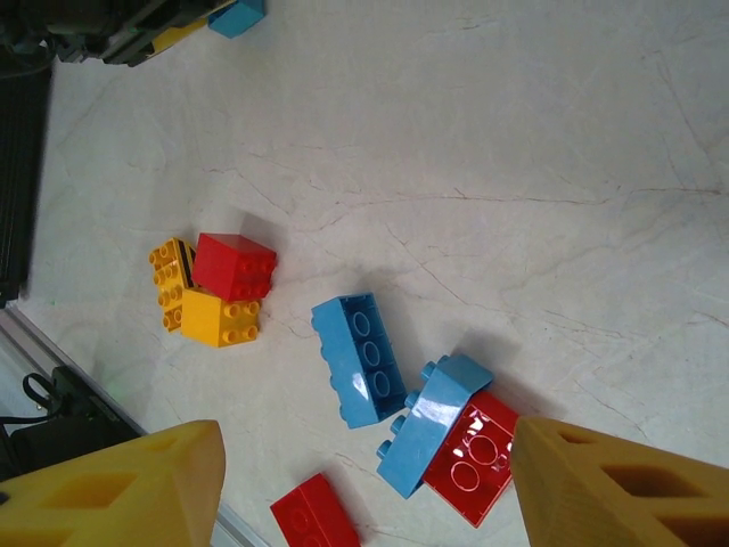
Estimate the camera's range to the blue brick at (x=234, y=19).

281 millimetres

from the fingertips, is the small yellow lego at (x=219, y=324) under 470 millimetres away
(yes/no)

Yes

How much more forward travel do the fingers need to be level with the red lego at (x=469, y=472)?

71 millimetres

Compared with the jaws, is the red lego at (x=469, y=472) on the left or the right?

Right

Relative to where the hand is now, is the blue brick at (x=234, y=19) left or right?

Left

What's the spacing between the jaw tips and the blue lego at (x=366, y=381)?

124 millimetres

